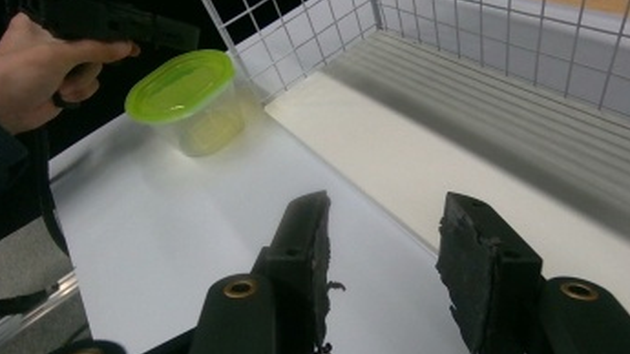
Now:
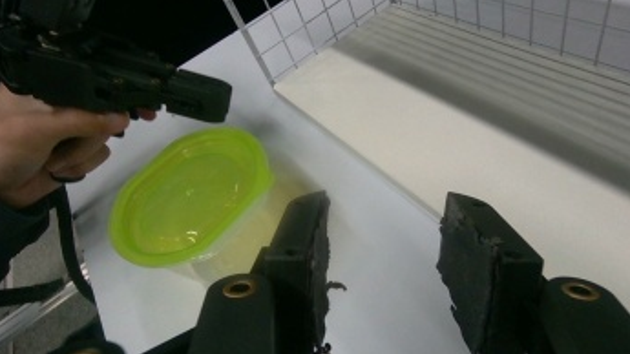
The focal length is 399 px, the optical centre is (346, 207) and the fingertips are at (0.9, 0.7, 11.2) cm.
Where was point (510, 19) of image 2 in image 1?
[488, 48]
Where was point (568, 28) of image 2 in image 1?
[540, 59]
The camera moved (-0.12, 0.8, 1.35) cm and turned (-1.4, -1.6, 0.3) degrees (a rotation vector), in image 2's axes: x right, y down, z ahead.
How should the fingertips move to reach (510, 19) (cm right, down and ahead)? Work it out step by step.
In image 1: (488, 48)
Lens distortion: small, but the shift is too small to rely on once the turn is undone
Estimated depth ≈ 30.0 cm
Right of the camera ≈ 12.5 cm
Down from the camera ≈ -14.3 cm
From the fingertips = (right, down, depth) - fingertips = (12.5, -14.3, 30.0) - (0.9, 0.7, 11.2) = (11.6, -15.0, 18.8) cm
Between the fingers? no
